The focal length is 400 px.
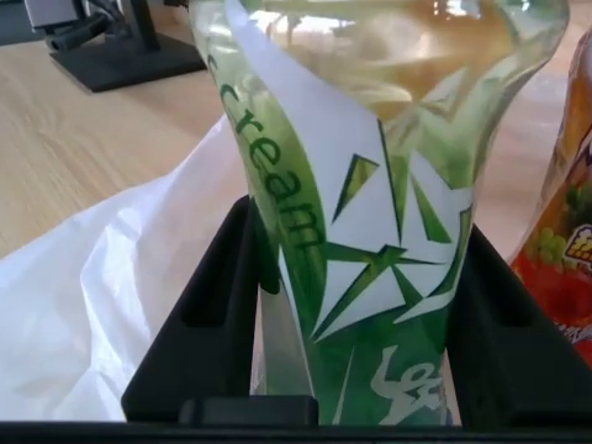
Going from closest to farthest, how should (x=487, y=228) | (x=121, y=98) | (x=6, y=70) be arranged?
(x=487, y=228), (x=121, y=98), (x=6, y=70)

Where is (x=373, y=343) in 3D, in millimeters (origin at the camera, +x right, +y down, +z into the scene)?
(17, 27, 88)

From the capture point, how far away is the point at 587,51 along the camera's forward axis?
4.62 inches

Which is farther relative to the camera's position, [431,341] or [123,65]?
[123,65]

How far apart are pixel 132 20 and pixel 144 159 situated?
337 mm

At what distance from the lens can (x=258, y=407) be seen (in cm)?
6.4

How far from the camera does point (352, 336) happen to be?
0.087 m

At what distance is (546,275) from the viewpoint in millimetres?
155

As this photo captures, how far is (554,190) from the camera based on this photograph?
14.4 cm

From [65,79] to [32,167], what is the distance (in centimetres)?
28.0

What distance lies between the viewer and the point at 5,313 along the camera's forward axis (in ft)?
0.481

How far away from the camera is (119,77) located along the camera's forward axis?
21.79 inches

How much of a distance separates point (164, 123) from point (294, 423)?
43.2cm

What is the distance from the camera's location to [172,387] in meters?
0.070

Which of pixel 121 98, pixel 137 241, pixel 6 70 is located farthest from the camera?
pixel 6 70

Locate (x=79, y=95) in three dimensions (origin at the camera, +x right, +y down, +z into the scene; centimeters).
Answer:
(-28.3, -16.5, 54.1)

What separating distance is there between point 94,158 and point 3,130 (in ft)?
0.535

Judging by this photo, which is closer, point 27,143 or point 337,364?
point 337,364

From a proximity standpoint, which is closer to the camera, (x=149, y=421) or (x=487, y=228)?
(x=149, y=421)

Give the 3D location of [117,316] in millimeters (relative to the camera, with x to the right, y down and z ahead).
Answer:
(-57, 31, 132)

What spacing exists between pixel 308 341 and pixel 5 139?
485mm

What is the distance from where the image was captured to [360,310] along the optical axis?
0.273 ft

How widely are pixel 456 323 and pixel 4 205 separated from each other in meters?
0.364
